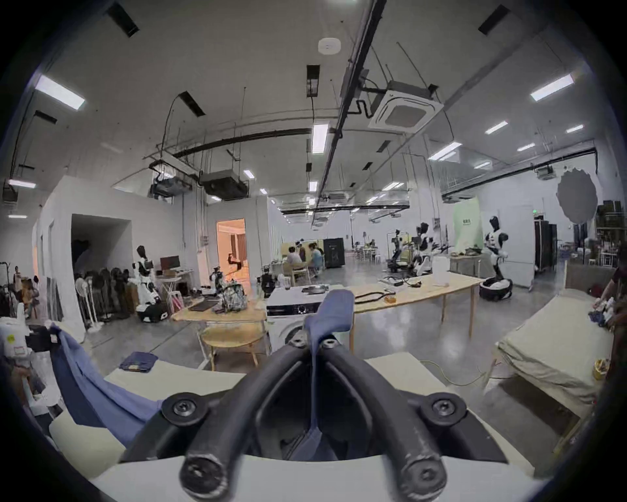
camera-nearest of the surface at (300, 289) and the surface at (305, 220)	The surface at (300, 289).
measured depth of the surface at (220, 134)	15 ft.
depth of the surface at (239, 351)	7 ft.
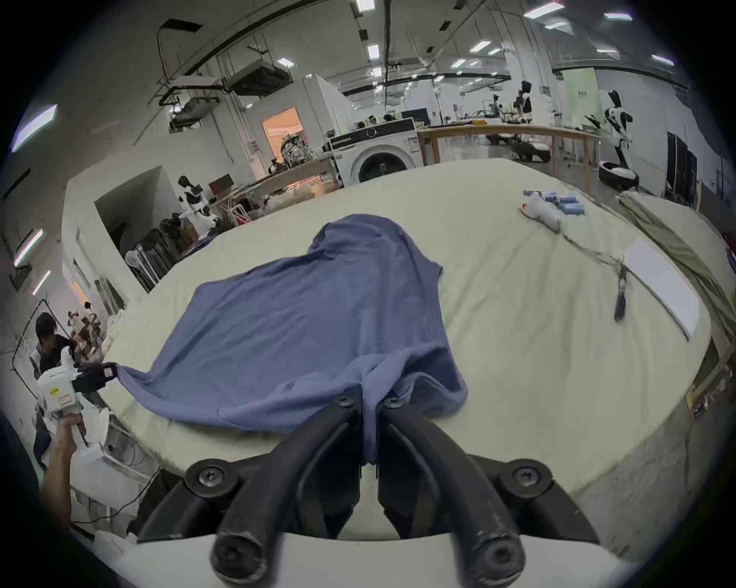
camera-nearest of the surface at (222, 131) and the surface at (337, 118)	The surface at (222, 131).
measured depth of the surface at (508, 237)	1 ft.
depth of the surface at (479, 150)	14 ft.
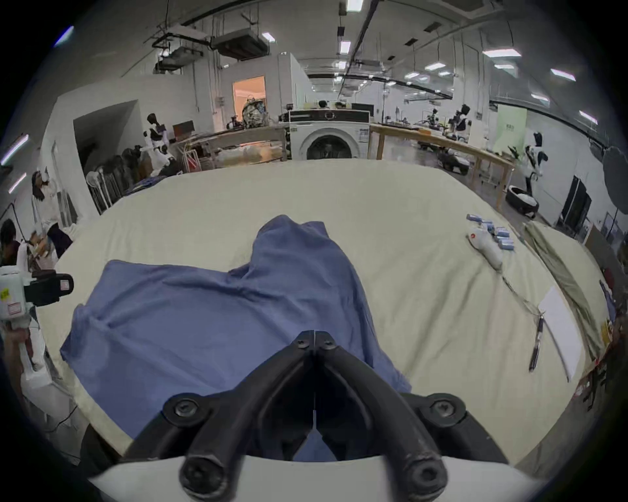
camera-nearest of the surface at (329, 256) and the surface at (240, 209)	The surface at (329, 256).
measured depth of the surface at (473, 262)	1 ft.
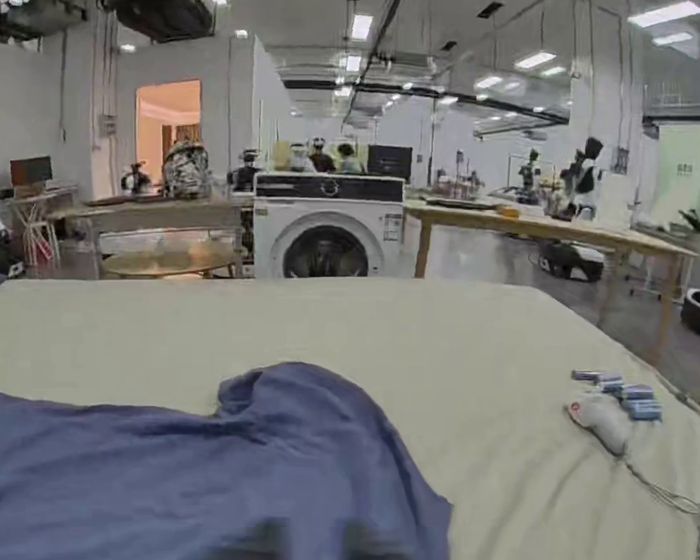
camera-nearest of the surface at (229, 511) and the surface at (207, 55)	The surface at (229, 511).
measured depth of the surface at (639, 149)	18 ft.
